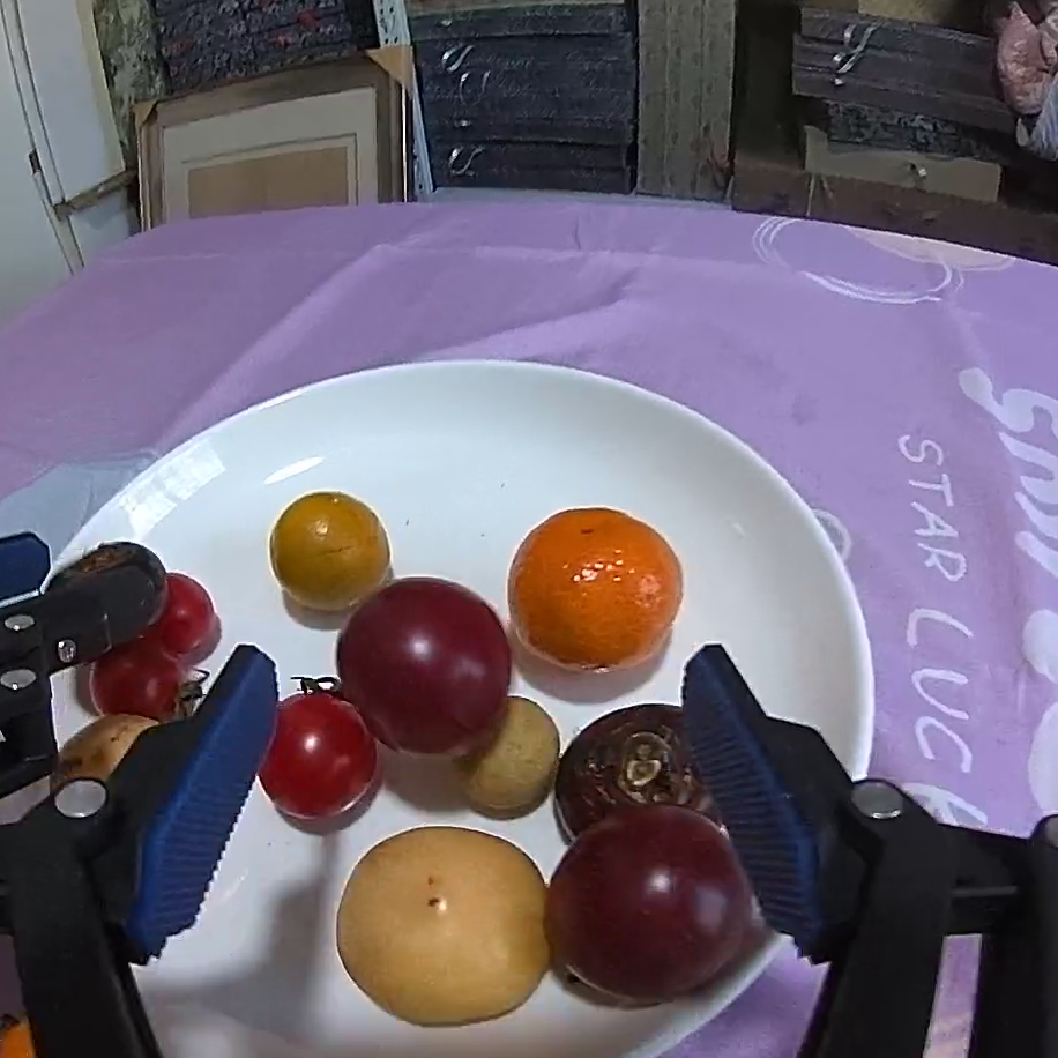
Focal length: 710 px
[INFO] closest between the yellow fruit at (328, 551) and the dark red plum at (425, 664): dark red plum
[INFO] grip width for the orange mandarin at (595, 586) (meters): 0.05
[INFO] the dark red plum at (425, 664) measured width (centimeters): 4
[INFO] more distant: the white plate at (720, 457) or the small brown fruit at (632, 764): white plate
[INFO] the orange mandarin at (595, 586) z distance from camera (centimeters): 18
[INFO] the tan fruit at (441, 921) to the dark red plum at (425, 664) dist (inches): 2
